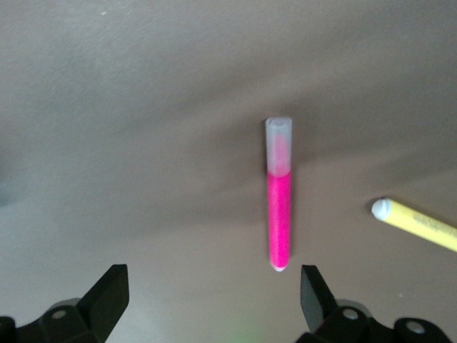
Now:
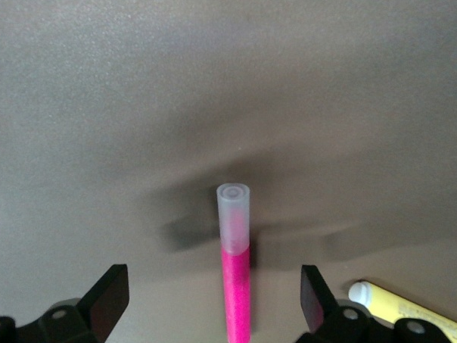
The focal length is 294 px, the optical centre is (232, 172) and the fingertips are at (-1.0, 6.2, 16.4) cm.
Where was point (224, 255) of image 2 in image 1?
[270, 179]
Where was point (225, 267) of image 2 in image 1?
[270, 190]
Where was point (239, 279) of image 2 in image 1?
[282, 199]
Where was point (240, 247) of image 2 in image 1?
[284, 169]
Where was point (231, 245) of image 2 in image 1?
[276, 168]
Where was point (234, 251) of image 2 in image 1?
[278, 174]
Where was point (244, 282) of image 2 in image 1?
[286, 202]
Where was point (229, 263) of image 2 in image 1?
[274, 185]
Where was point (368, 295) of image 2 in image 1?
[388, 208]
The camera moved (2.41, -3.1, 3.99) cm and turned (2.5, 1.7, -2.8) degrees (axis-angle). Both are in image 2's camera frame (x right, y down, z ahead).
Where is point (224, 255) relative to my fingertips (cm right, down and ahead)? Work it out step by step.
Match in image 1: (270, 179)
Lens distortion: small
With the camera's turn undone = (270, 179) rotated by (-2.5, -1.7, 2.8) degrees = (261, 193)
Shift in y = 193 - 255 = -62 px
Pixels from centre = 193 - 172 = 21 px
Depth = (focal length * move down - pixels from centre * move ahead) / shift = (294 * (-3.1) - 21 * 3.99) / (-62) = (-911.4 - 83.79) / (-62) = -995.19 / (-62) = 16.1 cm
Right of the camera = (x - centre x) * depth / focal length = (224 - 232) * 16.1 / 294 = -0.4 cm
Down from the camera = (y - centre y) * depth / focal length = (255 - 172) * 16.1 / 294 = 4.5 cm
From the fingertips = (right, down, depth) - fingertips = (-0.4, 4.5, 16.1) - (-1.0, 6.2, 16.4) = (0.6, -1.7, -0.3) cm
Between the fingers? maybe
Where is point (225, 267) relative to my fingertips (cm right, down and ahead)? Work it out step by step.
Match in image 1: (270, 190)
Lens distortion: small
With the camera's turn undone = (270, 190) rotated by (-2.5, -1.7, 2.8) degrees = (260, 204)
Shift in y = 204 - 267 = -63 px
Pixels from centre = 204 - 172 = 32 px
Depth = (focal length * move down - pixels from centre * move ahead) / shift = (294 * (-3.1) - 32 * 3.99) / (-63) = (-911.4 - 127.68) / (-63) = -1039.08 / (-63) = 16.5 cm
Right of the camera = (x - centre x) * depth / focal length = (225 - 232) * 16.5 / 294 = -0.4 cm
Down from the camera = (y - centre y) * depth / focal length = (267 - 172) * 16.5 / 294 = 5.3 cm
From the fingertips = (right, down, depth) - fingertips = (-0.4, 5.3, 16.5) - (-1.0, 6.2, 16.4) = (0.6, -0.9, 0.1) cm
Between the fingers? yes
